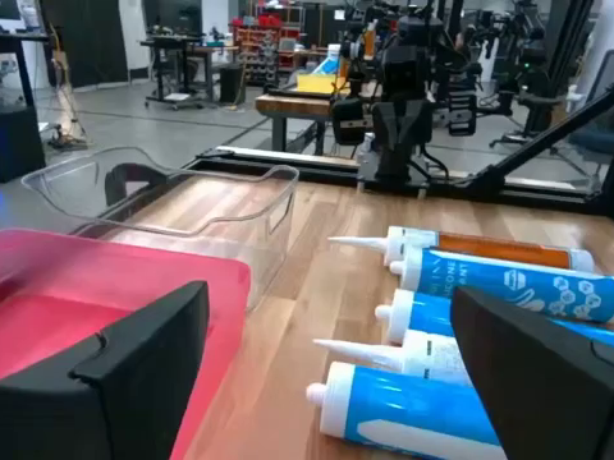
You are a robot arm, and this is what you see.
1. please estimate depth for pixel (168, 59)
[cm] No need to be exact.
The depth is 474 cm.
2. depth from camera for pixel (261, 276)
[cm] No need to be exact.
About 45 cm from the camera.
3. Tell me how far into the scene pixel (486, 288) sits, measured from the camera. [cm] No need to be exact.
Pixel (486, 288) sits about 38 cm away.
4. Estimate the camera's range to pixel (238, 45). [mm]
It's 4428 mm away.
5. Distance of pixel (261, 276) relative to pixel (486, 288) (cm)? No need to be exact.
About 23 cm apart.
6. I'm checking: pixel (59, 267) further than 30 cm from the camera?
Yes
